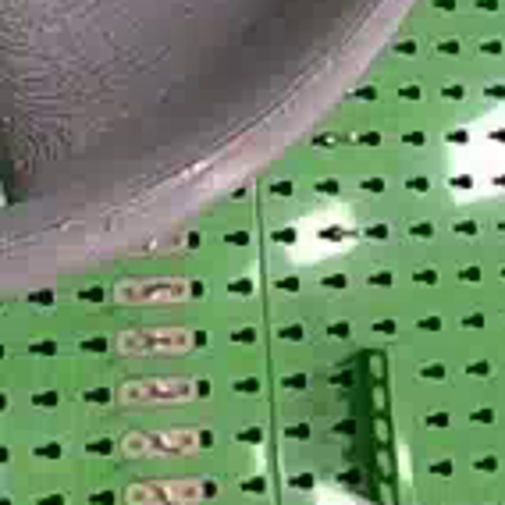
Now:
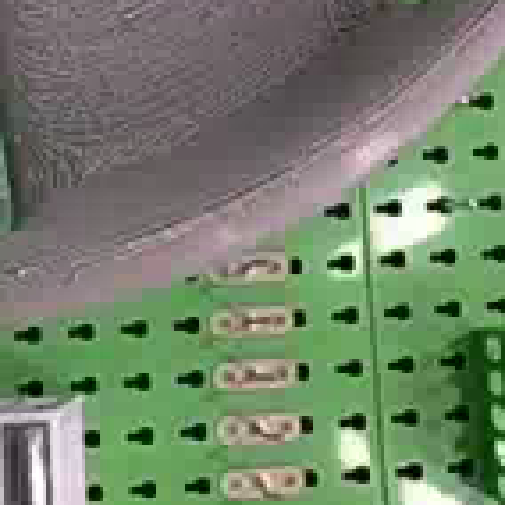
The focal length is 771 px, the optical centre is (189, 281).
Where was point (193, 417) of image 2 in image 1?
[99, 432]
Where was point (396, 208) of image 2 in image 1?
[291, 235]
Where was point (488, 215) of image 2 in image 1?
[375, 243]
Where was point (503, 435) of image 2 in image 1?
[385, 446]
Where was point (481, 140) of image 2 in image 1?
[369, 174]
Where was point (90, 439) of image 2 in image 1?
out of view
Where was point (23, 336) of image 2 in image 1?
out of view
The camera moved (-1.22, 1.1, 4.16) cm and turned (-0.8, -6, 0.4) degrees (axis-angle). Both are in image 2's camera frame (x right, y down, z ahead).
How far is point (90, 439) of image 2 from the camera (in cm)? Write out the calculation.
In image 1: out of view, so can't triangulate
Estimated depth ≈ 71.5 cm
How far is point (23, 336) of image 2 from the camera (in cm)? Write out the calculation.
In image 1: out of view, so can't triangulate
Estimated depth ≈ 72.2 cm
